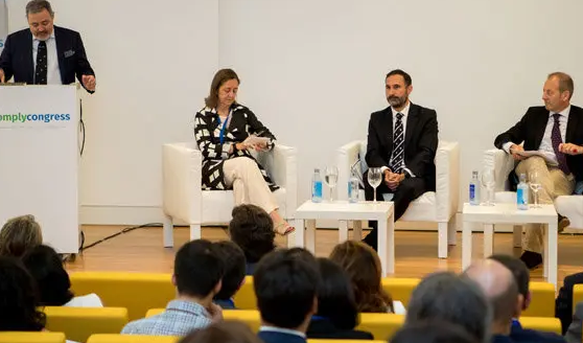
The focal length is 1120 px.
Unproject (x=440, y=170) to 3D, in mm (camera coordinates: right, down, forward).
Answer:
(1027, -4, 7757)

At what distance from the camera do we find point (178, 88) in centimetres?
917

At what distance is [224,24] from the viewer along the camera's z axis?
9.24 m

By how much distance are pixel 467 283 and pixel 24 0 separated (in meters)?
7.31

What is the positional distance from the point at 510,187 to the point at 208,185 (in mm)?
2141

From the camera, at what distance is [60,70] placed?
24.8 feet

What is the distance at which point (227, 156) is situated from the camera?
8.08 m

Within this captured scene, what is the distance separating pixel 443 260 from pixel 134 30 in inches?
129

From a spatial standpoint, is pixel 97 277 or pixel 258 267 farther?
pixel 97 277

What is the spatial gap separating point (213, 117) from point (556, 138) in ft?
8.06

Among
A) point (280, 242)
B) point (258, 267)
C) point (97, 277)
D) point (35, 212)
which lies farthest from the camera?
point (280, 242)

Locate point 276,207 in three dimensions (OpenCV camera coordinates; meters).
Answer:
(-0.11, 0.25, 7.78)

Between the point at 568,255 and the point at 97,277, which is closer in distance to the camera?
the point at 97,277

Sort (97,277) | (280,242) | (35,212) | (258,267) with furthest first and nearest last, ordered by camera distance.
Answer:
1. (280,242)
2. (35,212)
3. (97,277)
4. (258,267)

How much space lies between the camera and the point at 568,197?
7.55 meters

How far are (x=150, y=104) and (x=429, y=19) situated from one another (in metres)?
2.37

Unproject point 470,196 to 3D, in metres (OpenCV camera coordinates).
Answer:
(1.16, 0.16, 7.29)

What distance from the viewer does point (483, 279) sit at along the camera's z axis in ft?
9.72

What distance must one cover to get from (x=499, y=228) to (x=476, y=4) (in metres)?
1.81

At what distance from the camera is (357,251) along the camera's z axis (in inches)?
152

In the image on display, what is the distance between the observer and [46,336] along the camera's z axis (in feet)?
10.2

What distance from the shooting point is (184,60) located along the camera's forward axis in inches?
359

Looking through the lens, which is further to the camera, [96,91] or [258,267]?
[96,91]
